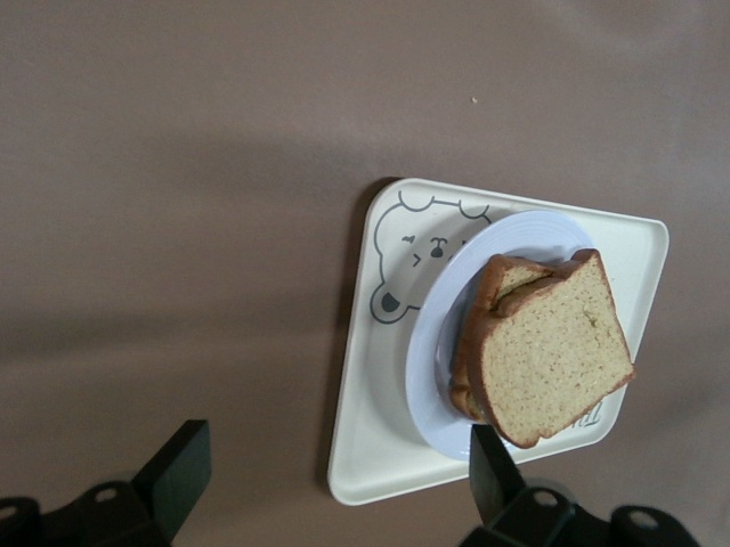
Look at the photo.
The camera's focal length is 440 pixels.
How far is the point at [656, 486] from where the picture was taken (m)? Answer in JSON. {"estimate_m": 0.652}
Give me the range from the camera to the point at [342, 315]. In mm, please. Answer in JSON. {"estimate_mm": 326}
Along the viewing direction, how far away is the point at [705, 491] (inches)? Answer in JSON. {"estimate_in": 29.4}
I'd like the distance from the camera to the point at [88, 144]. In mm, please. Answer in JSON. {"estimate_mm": 226}
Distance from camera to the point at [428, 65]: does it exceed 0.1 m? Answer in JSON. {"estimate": true}
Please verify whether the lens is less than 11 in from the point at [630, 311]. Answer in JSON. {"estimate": false}
